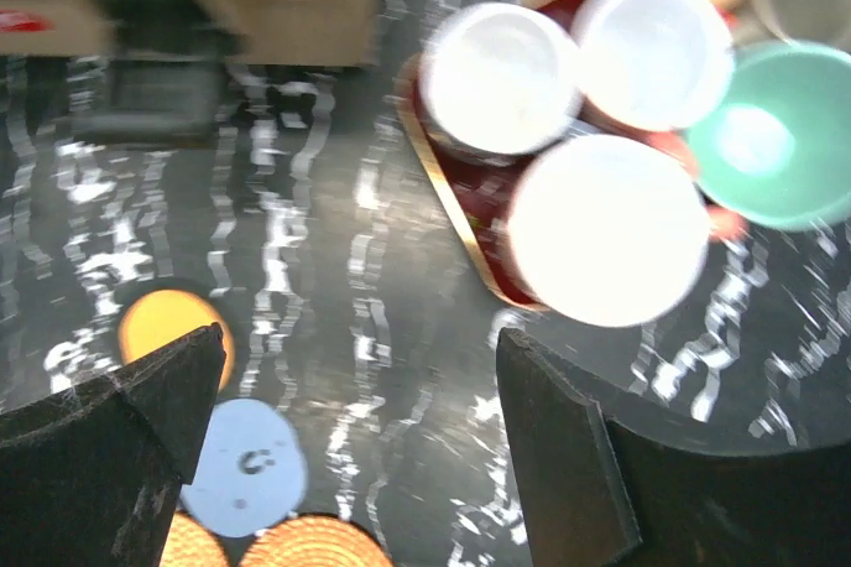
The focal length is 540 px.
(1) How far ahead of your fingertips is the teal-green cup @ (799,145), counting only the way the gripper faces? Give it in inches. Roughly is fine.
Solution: 7 inches
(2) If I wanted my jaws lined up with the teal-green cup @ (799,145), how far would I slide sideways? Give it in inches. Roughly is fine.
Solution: 10 inches right
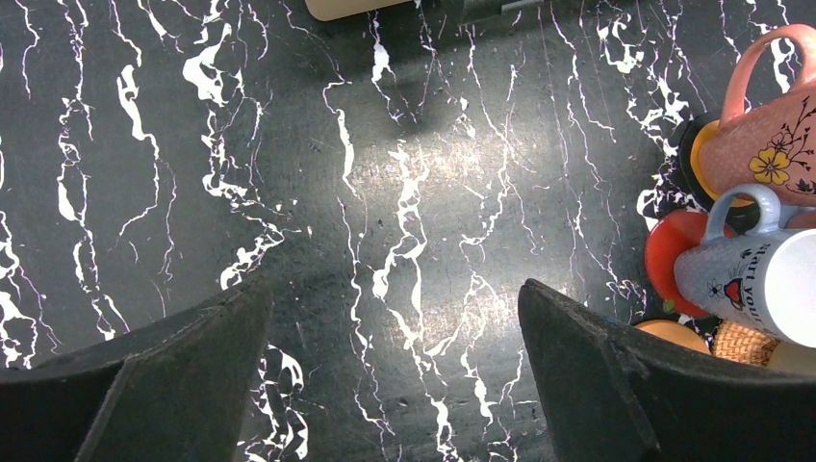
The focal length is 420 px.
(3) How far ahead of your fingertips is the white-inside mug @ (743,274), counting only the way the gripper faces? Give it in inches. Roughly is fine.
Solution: 2 inches
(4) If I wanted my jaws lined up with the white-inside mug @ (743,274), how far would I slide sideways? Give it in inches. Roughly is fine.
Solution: 8 inches right
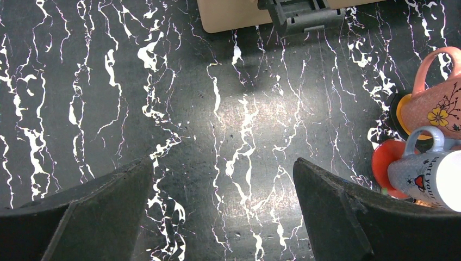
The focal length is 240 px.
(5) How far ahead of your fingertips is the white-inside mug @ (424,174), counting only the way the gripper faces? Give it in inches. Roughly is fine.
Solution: 2 inches
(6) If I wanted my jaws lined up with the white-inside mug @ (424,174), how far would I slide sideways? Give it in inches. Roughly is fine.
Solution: 9 inches right
